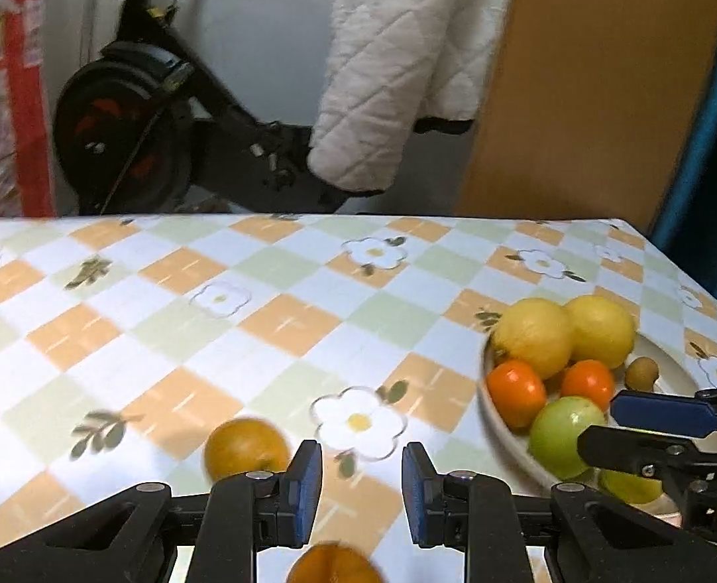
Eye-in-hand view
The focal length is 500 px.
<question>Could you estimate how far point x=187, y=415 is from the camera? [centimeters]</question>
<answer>26.8</answer>
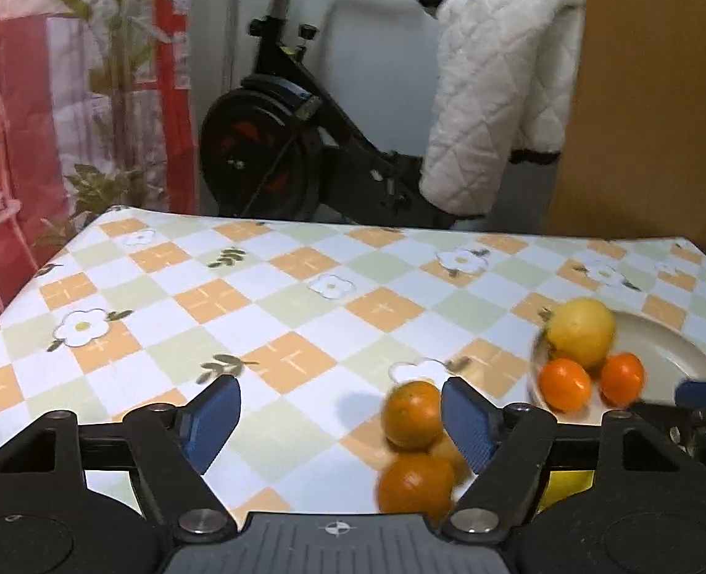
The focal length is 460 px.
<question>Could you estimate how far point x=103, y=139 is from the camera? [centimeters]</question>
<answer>84.8</answer>
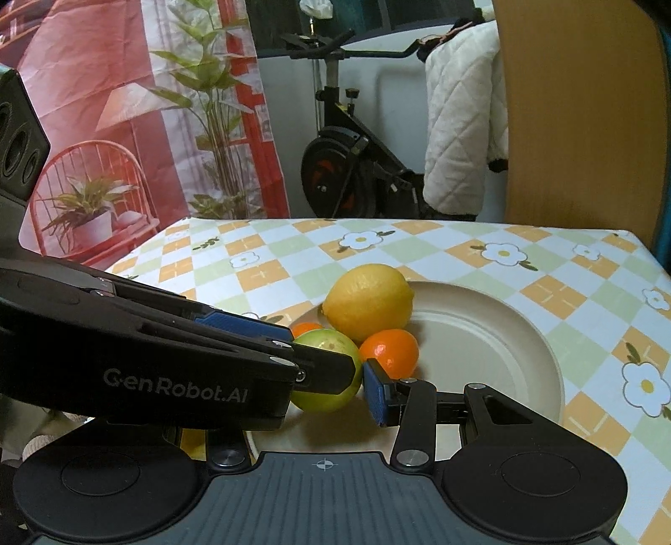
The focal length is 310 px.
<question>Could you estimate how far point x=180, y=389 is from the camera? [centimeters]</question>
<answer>5.9</answer>
